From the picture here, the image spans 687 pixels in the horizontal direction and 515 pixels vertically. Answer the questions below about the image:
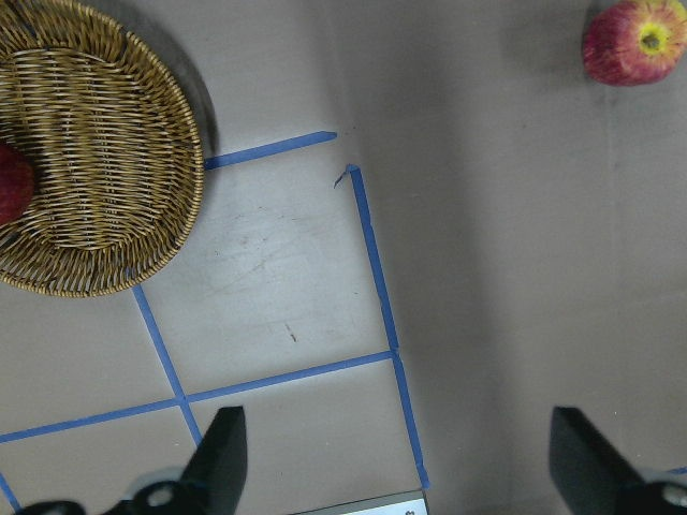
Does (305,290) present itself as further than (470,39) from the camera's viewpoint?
Yes

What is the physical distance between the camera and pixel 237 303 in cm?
49.7

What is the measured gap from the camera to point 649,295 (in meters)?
0.516

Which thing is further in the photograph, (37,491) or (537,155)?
(37,491)

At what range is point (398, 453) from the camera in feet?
1.858

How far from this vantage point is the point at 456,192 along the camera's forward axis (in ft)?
1.544

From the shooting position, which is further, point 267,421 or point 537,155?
point 267,421

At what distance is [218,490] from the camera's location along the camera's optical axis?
4.68 inches

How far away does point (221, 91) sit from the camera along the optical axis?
1.417 feet

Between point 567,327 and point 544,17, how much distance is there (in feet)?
0.996

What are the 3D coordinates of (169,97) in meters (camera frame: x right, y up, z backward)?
(-0.148, 0.132, -0.410)

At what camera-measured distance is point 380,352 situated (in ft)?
1.715

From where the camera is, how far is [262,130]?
444 millimetres

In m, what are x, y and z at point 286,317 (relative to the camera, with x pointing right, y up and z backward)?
(-0.063, -0.062, -0.505)

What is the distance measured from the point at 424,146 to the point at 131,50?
0.259 meters

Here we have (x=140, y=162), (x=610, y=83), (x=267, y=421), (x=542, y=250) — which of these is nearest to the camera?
(x=610, y=83)

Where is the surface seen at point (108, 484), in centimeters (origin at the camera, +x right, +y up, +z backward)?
(-27.2, -25.9, -56.2)

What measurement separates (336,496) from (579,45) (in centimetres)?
53.6

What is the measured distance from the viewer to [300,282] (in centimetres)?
49.3

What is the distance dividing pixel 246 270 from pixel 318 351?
11.4 centimetres

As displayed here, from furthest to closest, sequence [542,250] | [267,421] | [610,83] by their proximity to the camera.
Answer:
1. [267,421]
2. [542,250]
3. [610,83]

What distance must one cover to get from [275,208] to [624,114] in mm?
333

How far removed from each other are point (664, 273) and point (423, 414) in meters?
0.292
